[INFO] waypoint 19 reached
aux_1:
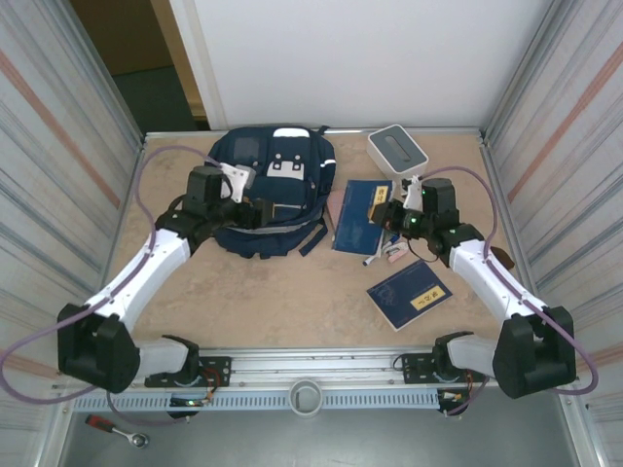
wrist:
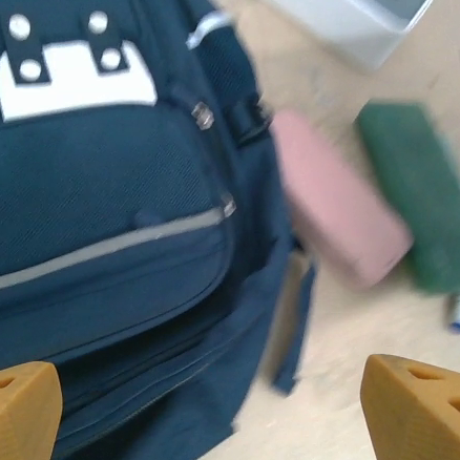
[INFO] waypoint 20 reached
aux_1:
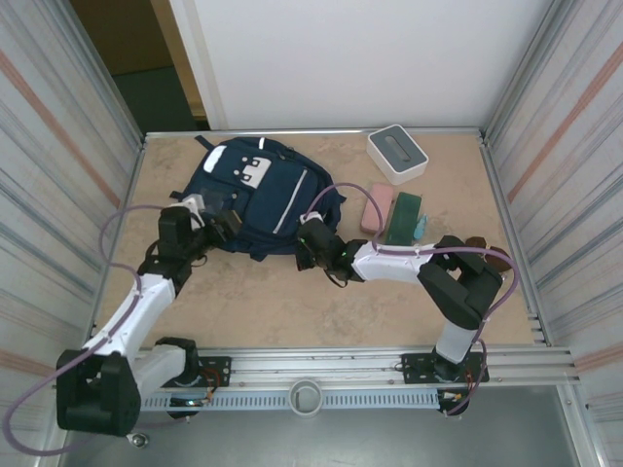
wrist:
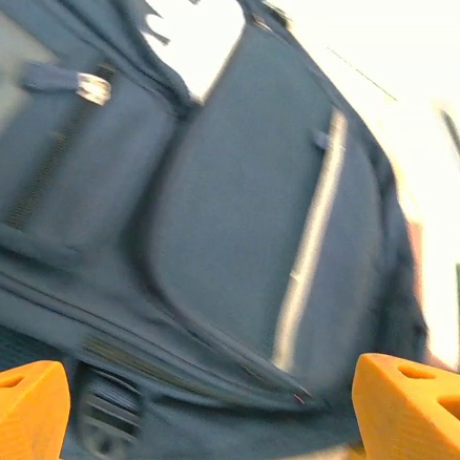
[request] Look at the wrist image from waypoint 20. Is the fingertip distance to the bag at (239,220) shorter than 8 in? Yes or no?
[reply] yes
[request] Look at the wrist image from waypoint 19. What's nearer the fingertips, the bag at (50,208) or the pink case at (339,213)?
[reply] the bag
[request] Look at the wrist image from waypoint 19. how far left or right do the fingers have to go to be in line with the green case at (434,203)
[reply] right by 7.9 in
